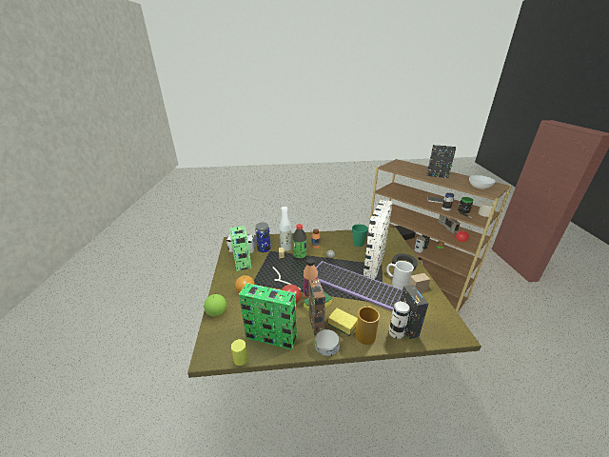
From where the picture was taken, the box at <317, 306> is about 3.2 feet away.
The actual distance between the spot at <39, 347> and the bottle at <285, 230> is close to 7.0 feet.
Of the mug at <364, 327> and the bottle at <285, 230>, the one farther from the camera is the bottle.
